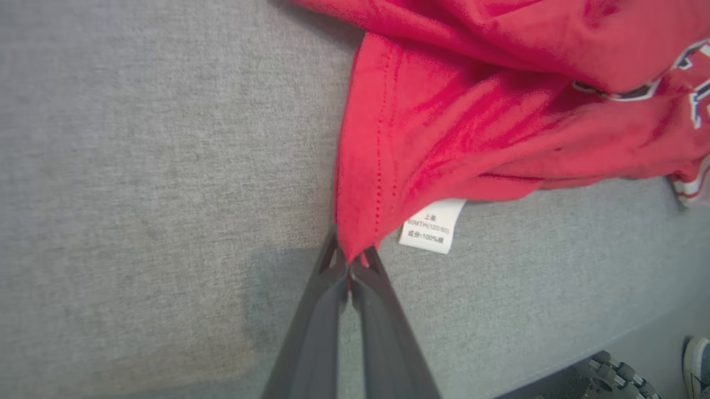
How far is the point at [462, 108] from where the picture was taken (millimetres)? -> The point at [462, 108] lies at roughly 120 millimetres from the camera.
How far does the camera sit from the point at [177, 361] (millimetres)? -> From the lens, the point at [177, 361] is about 96 millimetres away.
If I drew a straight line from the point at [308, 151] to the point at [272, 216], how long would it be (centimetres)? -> The vector from the point at [308, 151] to the point at [272, 216] has a length of 3.0 centimetres.
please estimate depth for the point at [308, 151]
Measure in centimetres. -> The point at [308, 151] lies at roughly 11.2 centimetres from the camera.
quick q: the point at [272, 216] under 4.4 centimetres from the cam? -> No.
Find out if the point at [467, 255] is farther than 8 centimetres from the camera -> Yes.
